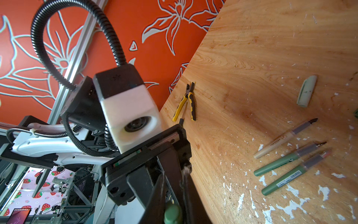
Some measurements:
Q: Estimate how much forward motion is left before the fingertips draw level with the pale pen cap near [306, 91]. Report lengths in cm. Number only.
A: 15.9
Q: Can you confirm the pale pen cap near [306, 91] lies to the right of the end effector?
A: Yes
